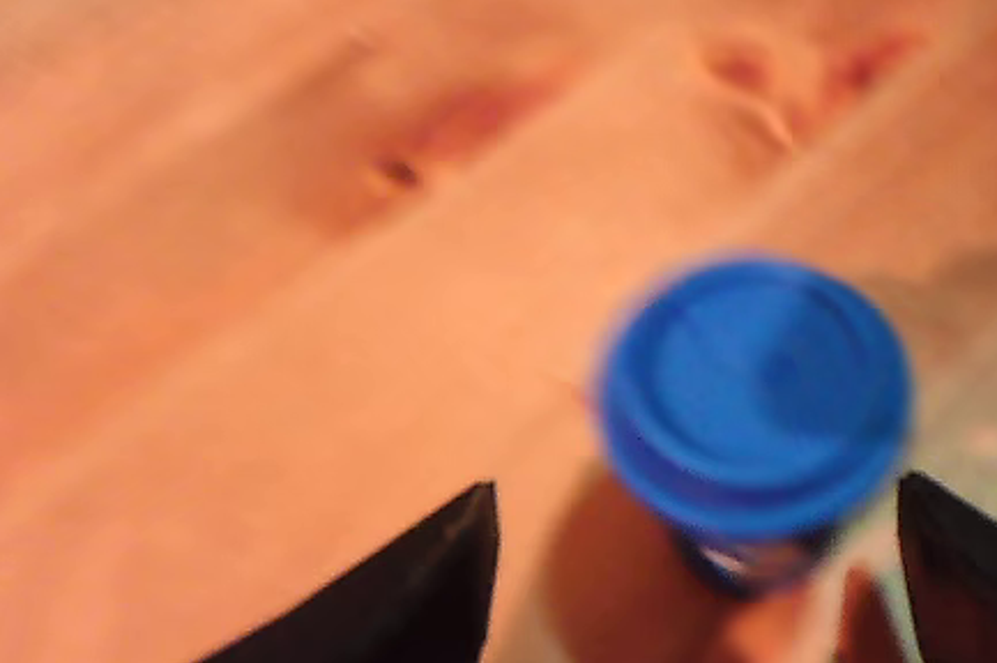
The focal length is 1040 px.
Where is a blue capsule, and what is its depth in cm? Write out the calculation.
Pixel: (756, 394)
Edge pixels: (650, 299), (864, 507)
Size in the image = √((864 − 650)² + (507 − 299)²) = 298 px
Physical size ≈ 3.4 cm
Depth = focal length × physical size ÷ size in the image = 1040 × 3.4 ÷ 298 = 11.9 cm
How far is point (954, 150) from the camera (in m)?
0.19
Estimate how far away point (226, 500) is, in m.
0.16
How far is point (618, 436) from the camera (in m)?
0.12
